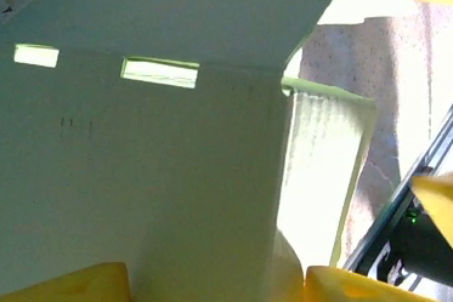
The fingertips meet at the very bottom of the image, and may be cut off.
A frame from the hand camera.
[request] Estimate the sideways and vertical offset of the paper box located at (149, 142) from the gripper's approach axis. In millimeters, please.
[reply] 13mm left / 27mm up
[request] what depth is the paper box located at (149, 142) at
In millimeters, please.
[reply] 91mm
